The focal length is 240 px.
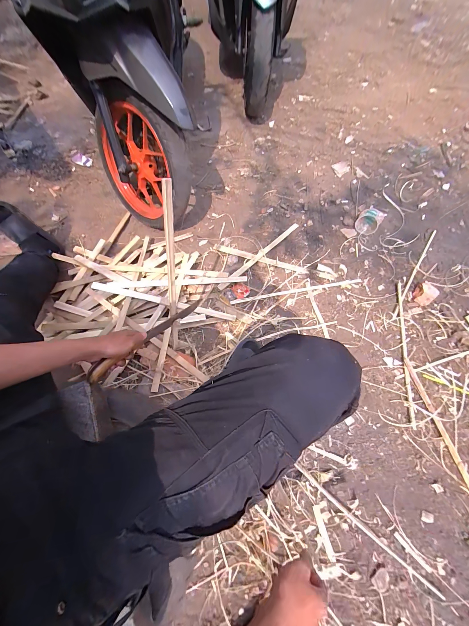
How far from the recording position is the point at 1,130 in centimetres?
146.6

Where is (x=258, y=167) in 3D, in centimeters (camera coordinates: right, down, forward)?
(13.1, -80.9, 135.7)

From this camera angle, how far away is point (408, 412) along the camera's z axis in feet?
2.503

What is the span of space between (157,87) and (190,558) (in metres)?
1.111

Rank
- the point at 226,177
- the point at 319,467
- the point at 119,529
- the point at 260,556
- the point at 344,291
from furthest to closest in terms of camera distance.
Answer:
the point at 226,177 > the point at 344,291 > the point at 319,467 > the point at 260,556 > the point at 119,529

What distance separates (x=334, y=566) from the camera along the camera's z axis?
1.969 ft

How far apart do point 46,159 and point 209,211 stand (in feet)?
3.302

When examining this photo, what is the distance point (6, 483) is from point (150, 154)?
1.003 m

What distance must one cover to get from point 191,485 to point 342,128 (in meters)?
2.186

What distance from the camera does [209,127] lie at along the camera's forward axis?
60.20 inches

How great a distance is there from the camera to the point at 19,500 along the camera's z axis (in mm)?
282

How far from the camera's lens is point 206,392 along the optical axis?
308 mm

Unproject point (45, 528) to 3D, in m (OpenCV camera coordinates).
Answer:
(-0.211, 0.240, 0.272)

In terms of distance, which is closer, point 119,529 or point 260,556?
point 119,529

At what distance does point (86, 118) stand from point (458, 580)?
252.2 centimetres

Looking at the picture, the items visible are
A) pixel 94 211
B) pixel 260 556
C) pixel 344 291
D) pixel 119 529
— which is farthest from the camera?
pixel 94 211

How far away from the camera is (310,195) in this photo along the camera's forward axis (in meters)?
1.271

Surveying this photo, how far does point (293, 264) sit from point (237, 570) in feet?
3.184

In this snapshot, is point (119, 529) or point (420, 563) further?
point (420, 563)

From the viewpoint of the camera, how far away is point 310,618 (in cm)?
34.1

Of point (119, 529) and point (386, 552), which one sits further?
point (386, 552)

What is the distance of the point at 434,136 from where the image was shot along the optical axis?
5.286 ft

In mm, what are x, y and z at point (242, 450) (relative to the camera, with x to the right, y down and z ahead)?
(9, 143, 253)
